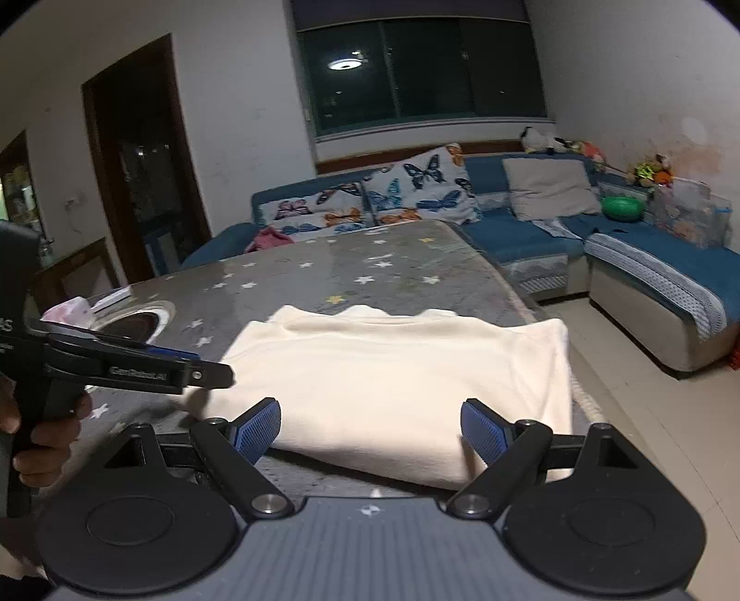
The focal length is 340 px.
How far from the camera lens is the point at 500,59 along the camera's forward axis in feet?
7.122

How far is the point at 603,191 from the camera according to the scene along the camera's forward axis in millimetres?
1741

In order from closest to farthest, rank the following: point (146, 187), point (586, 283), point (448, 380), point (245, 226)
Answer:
point (448, 380), point (586, 283), point (245, 226), point (146, 187)

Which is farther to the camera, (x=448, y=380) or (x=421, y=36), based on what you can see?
(x=421, y=36)

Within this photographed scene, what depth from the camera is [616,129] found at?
5.280 ft

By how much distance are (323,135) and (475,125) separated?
1196 millimetres

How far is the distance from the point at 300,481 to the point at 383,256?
390mm

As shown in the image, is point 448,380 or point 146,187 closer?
point 448,380

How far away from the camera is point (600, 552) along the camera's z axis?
3.5 cm

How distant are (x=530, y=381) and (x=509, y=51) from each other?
3.263 meters

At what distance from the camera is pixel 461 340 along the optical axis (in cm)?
25.1

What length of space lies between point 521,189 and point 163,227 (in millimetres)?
3273

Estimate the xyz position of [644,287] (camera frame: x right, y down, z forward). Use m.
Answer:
(1.064, -0.129, 1.016)

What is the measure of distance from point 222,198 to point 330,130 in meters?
1.057

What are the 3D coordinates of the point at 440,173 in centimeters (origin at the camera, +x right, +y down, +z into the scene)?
(39.9, -83.3, 179.1)

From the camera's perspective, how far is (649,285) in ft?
3.212

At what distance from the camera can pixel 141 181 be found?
3077 millimetres

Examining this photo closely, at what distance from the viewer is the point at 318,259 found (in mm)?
563

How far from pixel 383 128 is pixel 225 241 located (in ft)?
4.902

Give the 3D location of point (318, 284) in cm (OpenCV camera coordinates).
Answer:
(-6.9, -4.8, 45.8)

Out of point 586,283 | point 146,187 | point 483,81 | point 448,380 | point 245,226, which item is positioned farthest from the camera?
point 146,187

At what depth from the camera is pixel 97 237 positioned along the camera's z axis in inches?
78.71

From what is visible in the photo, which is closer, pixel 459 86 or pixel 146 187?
pixel 459 86
